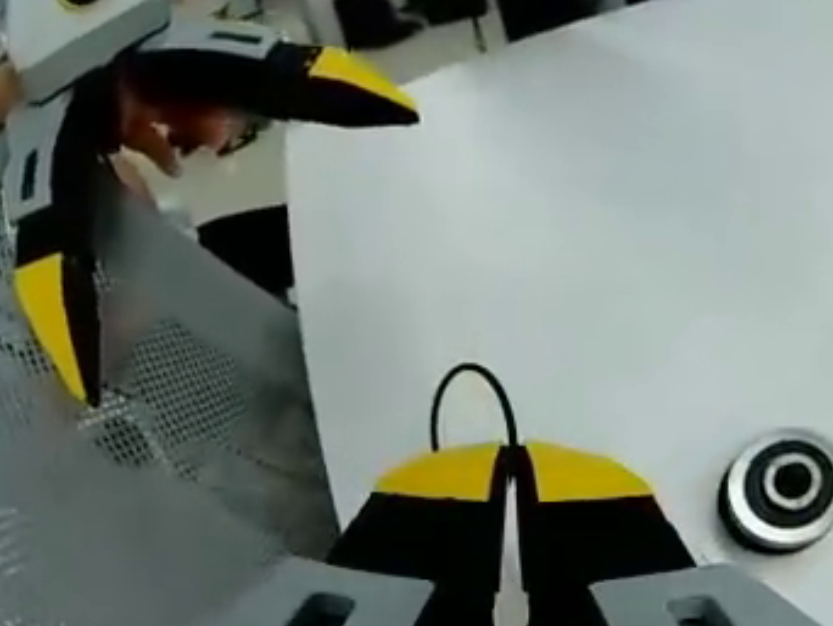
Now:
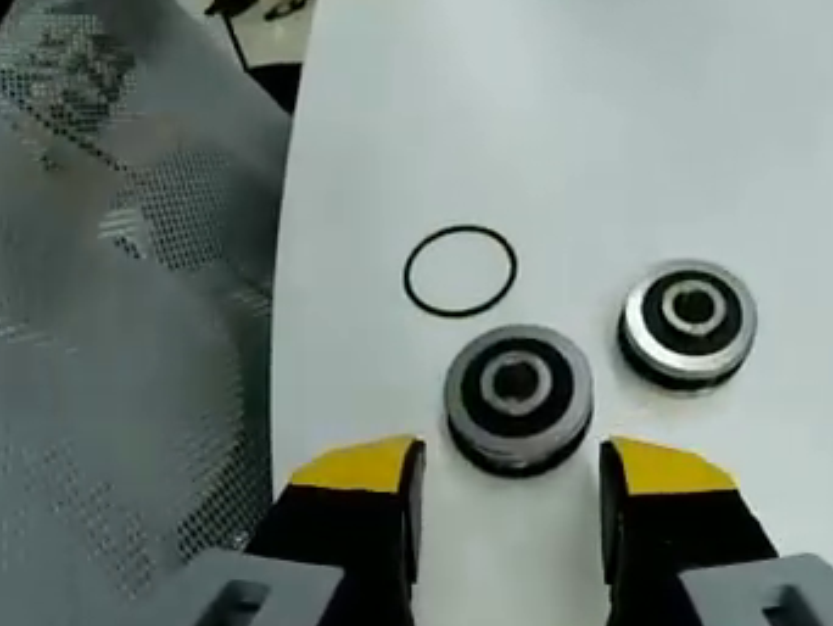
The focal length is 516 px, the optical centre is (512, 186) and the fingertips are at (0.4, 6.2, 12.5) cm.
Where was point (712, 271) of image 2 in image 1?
[800, 437]
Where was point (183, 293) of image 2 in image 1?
[214, 506]
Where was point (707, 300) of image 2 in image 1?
[804, 471]
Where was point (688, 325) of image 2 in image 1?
[790, 501]
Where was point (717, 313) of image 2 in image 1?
[814, 482]
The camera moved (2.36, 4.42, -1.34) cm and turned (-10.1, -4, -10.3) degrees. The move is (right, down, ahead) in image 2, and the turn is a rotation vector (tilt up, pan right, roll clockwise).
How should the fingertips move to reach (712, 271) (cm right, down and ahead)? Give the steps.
Match in image 1: (800, 437)
Lens distortion: too large to triangulate
Depth ~ 15.5 cm
Right of the camera ~ 6.4 cm
Down from the camera ~ 2.7 cm
From the fingertips = (right, down, depth) - fingertips = (6.4, 2.7, 15.5) - (0.4, 6.2, 12.5) = (6.0, -3.5, 3.0) cm
Between the fingers? no
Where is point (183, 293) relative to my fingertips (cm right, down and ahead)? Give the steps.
Match in image 1: (214, 506)
Lens distortion: too large to triangulate
Depth ~ 17.8 cm
Right of the camera ~ -13.5 cm
Down from the camera ~ 4.4 cm
From the fingertips = (right, down, depth) - fingertips = (-13.5, 4.4, 17.8) - (0.4, 6.2, 12.5) = (-13.9, -1.8, 5.3) cm
Between the fingers? no
